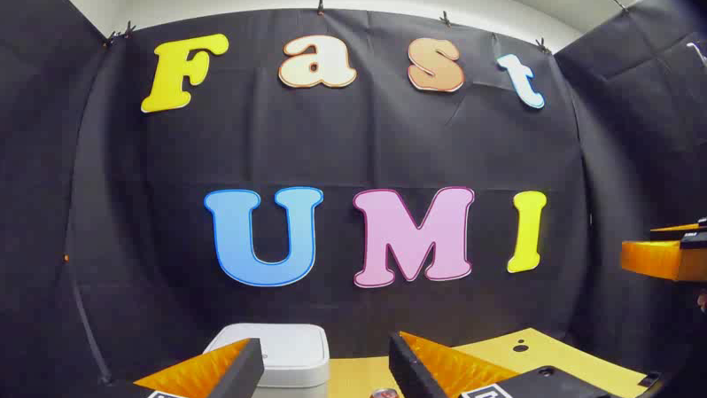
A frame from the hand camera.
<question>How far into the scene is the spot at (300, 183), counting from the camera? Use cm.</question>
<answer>75.7</answer>
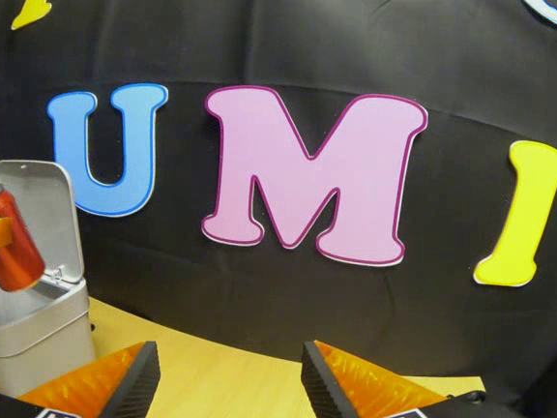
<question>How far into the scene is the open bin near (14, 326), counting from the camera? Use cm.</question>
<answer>22.7</answer>
